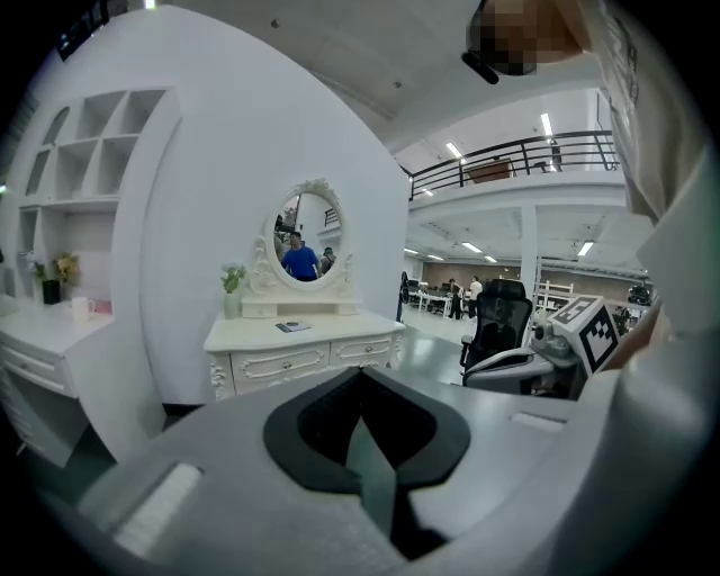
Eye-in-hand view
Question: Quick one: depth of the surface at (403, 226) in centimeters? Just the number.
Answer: 156.8

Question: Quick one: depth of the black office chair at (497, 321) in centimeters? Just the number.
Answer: 125.1

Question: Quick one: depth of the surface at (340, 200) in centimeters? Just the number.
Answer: 110.5

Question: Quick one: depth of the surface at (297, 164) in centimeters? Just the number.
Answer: 92.7

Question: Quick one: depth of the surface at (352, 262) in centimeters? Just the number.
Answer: 124.5

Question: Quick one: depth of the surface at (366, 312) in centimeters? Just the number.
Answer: 127.2

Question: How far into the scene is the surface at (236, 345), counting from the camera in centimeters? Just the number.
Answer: 50.0

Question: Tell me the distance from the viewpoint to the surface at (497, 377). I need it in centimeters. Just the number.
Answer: 13.8

